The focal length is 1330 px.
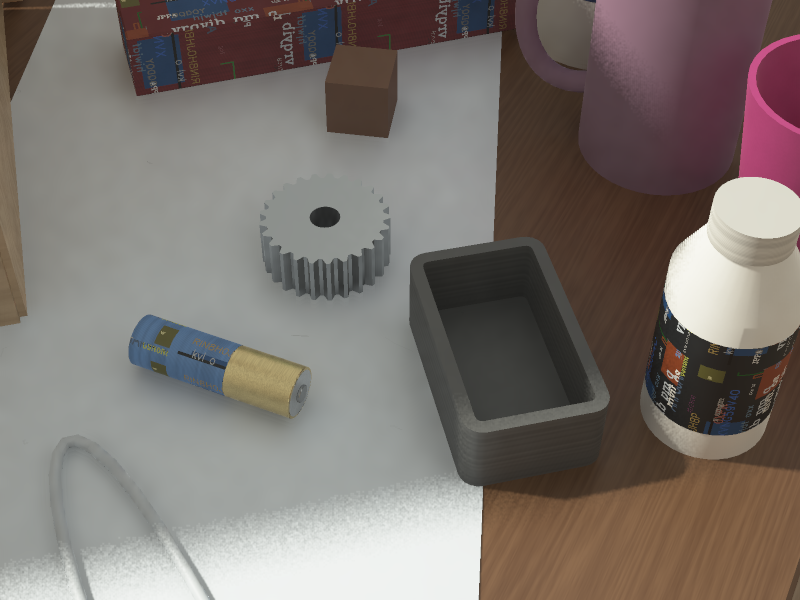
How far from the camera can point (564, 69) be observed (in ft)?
2.028

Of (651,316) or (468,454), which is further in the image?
(651,316)

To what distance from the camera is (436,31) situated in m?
0.675

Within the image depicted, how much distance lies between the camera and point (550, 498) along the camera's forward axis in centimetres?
49.2

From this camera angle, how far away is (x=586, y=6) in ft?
2.104

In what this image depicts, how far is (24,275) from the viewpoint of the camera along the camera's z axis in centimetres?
56.7

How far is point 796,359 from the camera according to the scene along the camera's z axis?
1.766ft

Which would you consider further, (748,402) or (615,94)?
(615,94)

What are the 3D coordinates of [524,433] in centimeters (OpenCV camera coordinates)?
(4.5, 4.8, 47.6)

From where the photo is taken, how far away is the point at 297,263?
545mm

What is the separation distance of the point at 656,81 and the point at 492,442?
0.598 feet

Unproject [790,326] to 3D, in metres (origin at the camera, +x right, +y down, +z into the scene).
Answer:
(0.134, 0.009, 0.456)

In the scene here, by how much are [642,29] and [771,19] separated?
182 millimetres

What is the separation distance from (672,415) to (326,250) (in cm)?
15.5

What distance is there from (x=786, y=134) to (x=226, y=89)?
0.921 feet

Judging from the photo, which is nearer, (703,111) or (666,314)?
(666,314)

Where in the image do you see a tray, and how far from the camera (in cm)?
[506,361], 53.2 cm

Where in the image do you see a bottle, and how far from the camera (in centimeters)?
[726, 323], 45.0 centimeters

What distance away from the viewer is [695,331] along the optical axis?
461mm
